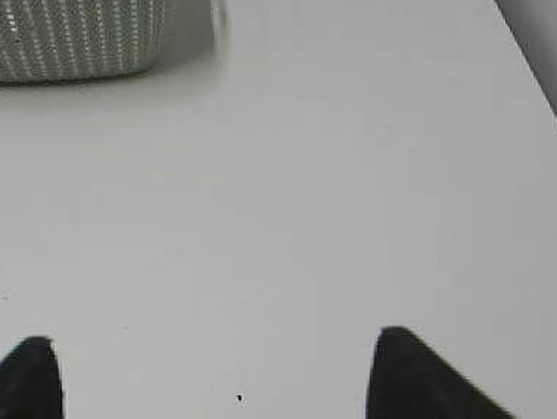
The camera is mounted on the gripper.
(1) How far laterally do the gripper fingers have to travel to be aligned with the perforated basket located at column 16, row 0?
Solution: Roughly 4.5 inches left.
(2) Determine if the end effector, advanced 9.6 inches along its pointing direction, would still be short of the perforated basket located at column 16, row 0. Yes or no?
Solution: yes
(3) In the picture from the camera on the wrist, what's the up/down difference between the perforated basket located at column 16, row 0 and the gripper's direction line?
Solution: It's 0.9 inches up.
